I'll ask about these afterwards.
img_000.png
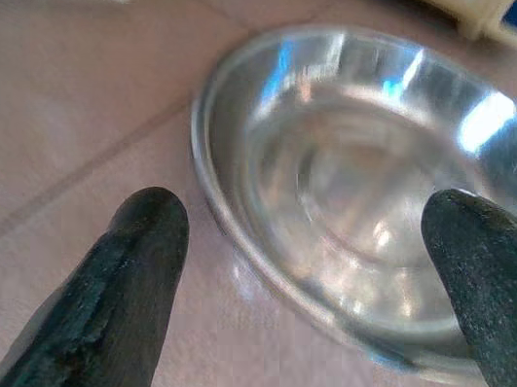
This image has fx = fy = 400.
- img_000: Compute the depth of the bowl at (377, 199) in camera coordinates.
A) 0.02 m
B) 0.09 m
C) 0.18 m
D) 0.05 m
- C) 0.18 m
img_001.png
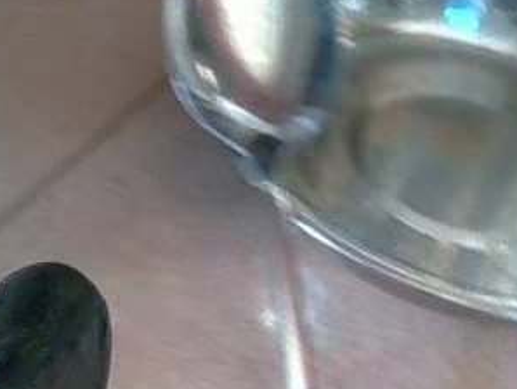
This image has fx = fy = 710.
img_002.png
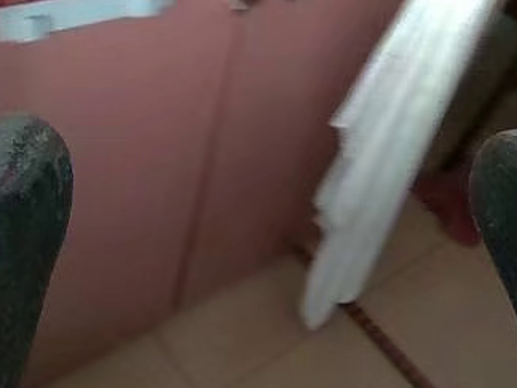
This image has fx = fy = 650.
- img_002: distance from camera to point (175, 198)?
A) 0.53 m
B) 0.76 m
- B) 0.76 m
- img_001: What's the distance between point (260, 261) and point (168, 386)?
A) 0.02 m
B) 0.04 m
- B) 0.04 m
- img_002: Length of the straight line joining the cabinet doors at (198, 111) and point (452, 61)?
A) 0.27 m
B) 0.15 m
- A) 0.27 m
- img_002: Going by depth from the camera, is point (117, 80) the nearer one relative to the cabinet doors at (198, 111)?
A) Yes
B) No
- A) Yes
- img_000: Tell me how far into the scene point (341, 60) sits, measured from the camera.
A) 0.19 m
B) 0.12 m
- A) 0.19 m
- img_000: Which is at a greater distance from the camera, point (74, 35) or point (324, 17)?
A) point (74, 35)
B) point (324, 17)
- B) point (324, 17)
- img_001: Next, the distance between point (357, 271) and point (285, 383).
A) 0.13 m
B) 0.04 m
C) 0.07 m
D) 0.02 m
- B) 0.04 m
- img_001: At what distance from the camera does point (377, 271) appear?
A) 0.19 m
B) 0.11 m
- A) 0.19 m
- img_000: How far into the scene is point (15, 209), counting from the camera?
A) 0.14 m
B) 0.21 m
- A) 0.14 m
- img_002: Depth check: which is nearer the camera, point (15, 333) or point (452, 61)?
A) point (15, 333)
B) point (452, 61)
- A) point (15, 333)
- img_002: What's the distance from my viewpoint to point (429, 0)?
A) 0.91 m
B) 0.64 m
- B) 0.64 m
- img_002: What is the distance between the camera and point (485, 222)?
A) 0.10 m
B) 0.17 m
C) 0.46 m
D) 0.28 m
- A) 0.10 m
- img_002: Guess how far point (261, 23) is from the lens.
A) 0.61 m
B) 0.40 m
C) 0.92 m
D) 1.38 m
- A) 0.61 m
